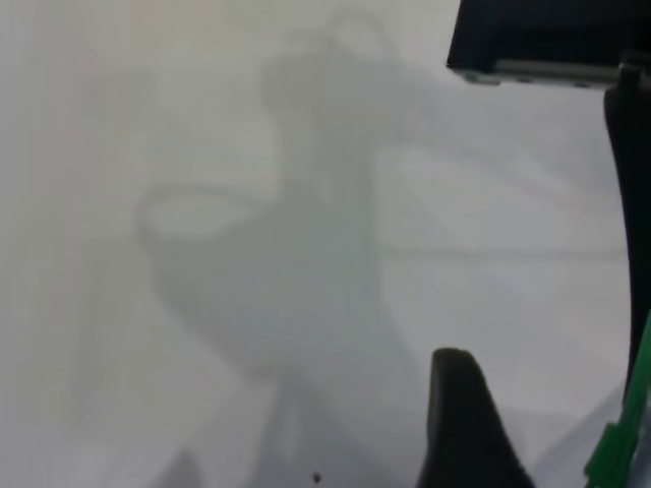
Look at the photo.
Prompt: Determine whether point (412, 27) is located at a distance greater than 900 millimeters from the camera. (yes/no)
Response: No.

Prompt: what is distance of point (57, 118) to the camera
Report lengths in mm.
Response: 326 millimeters.

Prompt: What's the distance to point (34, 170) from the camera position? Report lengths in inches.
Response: 12.2 inches.

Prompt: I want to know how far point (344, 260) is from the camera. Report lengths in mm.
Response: 348 millimeters.

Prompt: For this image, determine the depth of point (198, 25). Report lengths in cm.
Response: 37.2 centimeters.

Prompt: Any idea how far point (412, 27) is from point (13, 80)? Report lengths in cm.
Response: 25.0 centimeters.

